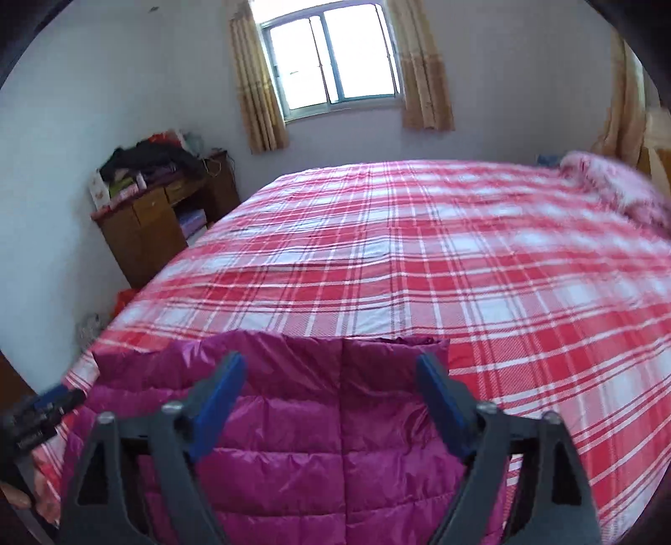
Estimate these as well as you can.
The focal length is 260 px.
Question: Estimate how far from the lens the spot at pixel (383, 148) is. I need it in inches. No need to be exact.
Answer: Approx. 73 inches.

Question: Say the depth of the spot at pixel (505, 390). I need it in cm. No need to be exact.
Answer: Approx. 19 centimetres.

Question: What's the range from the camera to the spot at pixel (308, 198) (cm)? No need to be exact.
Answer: Approx. 69 centimetres.

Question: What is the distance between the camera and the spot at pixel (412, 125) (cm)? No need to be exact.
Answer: Approx. 163 centimetres.

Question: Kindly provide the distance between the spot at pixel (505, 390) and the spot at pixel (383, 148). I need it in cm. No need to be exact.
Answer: Approx. 207 centimetres.

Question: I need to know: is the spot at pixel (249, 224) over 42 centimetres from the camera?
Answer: Yes.

